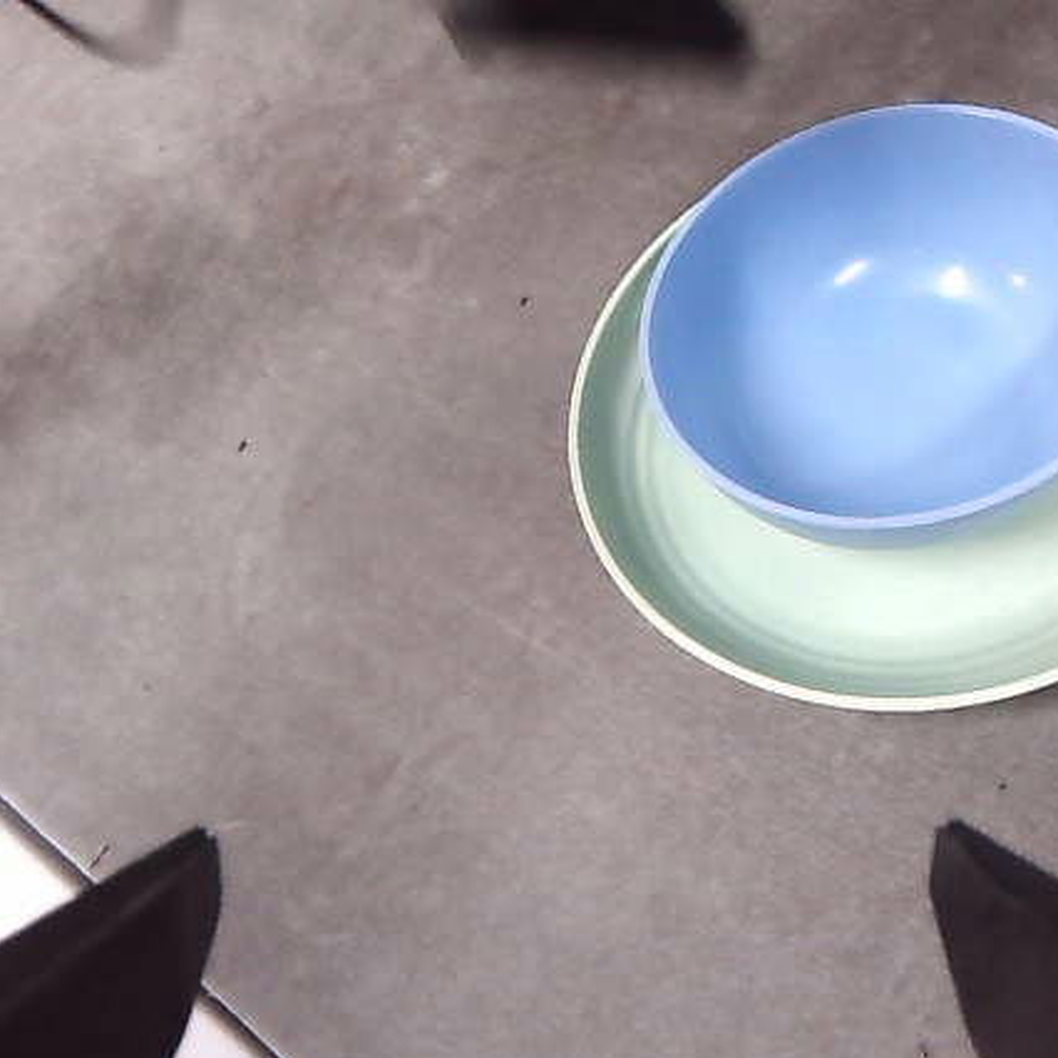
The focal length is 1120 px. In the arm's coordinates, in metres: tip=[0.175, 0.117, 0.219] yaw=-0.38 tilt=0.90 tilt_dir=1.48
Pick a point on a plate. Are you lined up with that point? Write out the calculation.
Plate: at (954, 609)
Spot straight below the gripper: (831, 1047)
Error right in the picture ≈ 0.047 m
Error up in the picture ≈ 0.115 m
Picture right, in the arm's axes = (cos(yaw), sin(yaw)) = (cos(-0.38), sin(-0.38)) = (0.929, -0.371)
Picture up, in the arm's axes = (-sin(yaw), cos(yaw)) = (0.371, 0.929)
Move = error right × picture right + error up × picture up = 0.047 × (0.929, -0.371) + 0.115 × (0.371, 0.929) = (0.086, 0.089) m
Goal = tip + move = (0.175, 0.117) + (0.086, 0.089) = (0.261, 0.206) m
Distance to move = √(0.086² + 0.089²) = 0.124 m
Lined up (within 0.02 m)? 0.124 ≥ 0.02, so no
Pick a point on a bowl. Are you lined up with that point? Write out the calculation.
Bowl: at (905, 309)
Spot straight below the gripper: (831, 1047)
Error right in the picture ≈ 0.046 m
Error up in the picture ≈ 0.221 m
Picture right, in the arm's axes = (cos(yaw), sin(yaw)) = (cos(-0.38), sin(-0.38)) = (0.929, -0.371)
Picture up, in the arm's axes = (-sin(yaw), cos(yaw)) = (0.371, 0.929)
Move = error right × picture right + error up × picture up = 0.046 × (0.929, -0.371) + 0.221 × (0.371, 0.929) = (0.125, 0.188) m
Goal = tip + move = (0.175, 0.117) + (0.125, 0.188) = (0.300, 0.305) m
Distance to move = √(0.125² + 0.188²) = 0.226 m
Lined up (within 0.02 m)? 0.226 ≥ 0.02, so no
